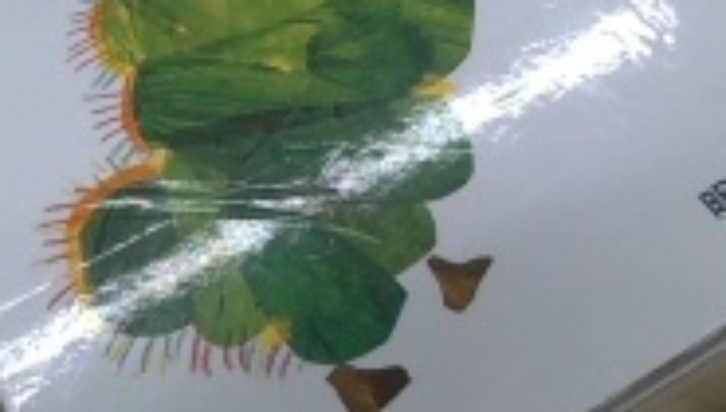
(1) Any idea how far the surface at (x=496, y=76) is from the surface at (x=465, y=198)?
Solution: 1.5 cm
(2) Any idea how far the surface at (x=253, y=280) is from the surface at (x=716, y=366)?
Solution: 6.0 cm
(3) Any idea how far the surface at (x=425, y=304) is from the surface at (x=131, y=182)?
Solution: 3.3 cm
